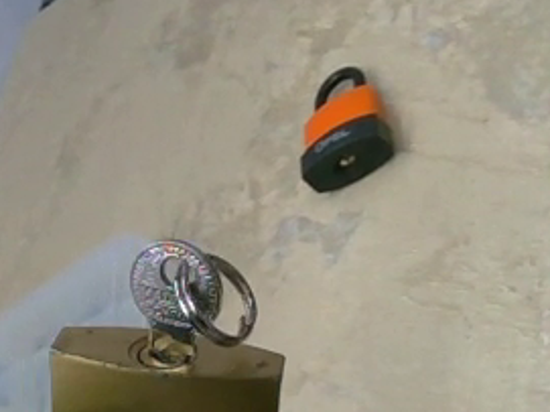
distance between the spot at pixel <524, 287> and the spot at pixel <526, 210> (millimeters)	37
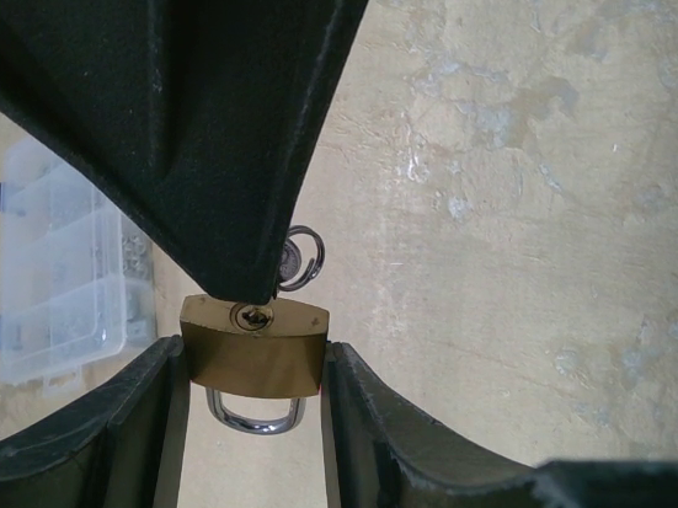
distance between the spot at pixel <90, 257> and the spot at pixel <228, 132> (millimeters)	311
